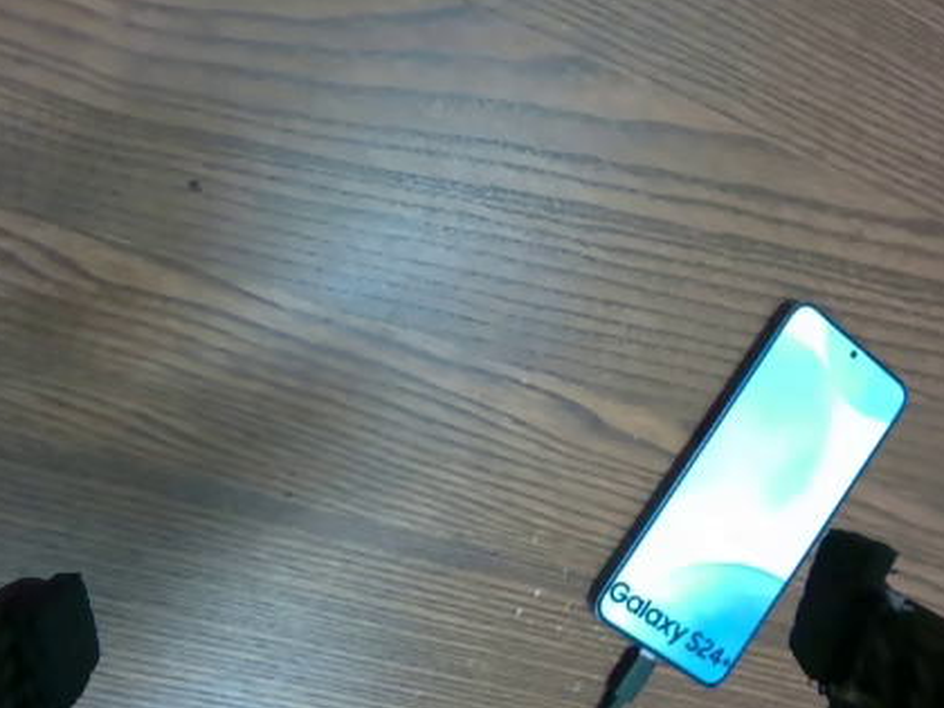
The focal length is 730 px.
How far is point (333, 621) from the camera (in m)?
0.276
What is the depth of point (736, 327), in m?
0.301
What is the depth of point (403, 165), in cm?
26.1
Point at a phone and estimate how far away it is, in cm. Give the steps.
Location: (805, 414)
Endpoints: (649, 648), (854, 339)
Size in the image = sqrt((854 - 649)^2 + (648 - 339)^2) = 371 px
Actual size: about 15.5 cm
Depth = focal length * actual size / size in the image = 730 * 15.5 / 371 = 30.5 cm
